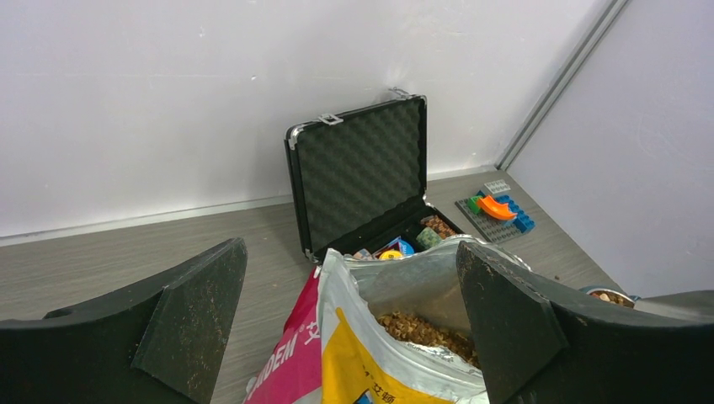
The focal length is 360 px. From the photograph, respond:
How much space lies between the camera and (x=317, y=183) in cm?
53.6

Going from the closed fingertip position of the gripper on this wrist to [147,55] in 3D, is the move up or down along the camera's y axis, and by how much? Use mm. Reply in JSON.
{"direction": "up", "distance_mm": 194}

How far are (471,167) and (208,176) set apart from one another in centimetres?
66.2

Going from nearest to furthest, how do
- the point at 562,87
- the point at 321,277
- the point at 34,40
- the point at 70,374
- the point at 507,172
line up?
the point at 70,374 < the point at 321,277 < the point at 34,40 < the point at 562,87 < the point at 507,172

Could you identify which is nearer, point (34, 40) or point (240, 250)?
point (240, 250)

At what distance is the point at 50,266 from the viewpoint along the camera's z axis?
486mm

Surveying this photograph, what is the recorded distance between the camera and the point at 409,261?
0.30 m

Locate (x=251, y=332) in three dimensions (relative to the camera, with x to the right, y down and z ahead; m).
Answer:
(-0.145, 0.178, 0.496)

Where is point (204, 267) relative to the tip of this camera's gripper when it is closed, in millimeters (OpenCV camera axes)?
(-43, 1, -40)

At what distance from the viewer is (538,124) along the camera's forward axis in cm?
90.8

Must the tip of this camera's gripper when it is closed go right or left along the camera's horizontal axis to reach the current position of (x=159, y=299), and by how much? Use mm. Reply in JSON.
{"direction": "left", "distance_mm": 44}

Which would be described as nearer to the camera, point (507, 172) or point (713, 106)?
point (713, 106)

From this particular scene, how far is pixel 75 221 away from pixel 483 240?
72.3cm

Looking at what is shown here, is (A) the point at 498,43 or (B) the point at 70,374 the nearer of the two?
(B) the point at 70,374

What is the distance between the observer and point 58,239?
51.6cm

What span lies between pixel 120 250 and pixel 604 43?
990 millimetres

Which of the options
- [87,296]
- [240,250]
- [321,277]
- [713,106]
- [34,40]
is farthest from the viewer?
[713,106]

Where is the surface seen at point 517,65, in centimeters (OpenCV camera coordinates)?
(33.3, -28.6, 74.9)

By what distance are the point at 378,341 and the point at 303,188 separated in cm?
32.5

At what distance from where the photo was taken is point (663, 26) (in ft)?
2.22

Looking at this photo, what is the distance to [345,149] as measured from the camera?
0.56 m

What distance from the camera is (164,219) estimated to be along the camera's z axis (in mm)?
588

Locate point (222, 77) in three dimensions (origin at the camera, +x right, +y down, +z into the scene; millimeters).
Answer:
(-183, -170, 491)

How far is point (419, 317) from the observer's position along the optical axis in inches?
13.28

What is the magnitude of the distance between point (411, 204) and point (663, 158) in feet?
1.64

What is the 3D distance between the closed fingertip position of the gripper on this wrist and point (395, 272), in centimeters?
15.0

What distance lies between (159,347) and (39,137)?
1.655 ft
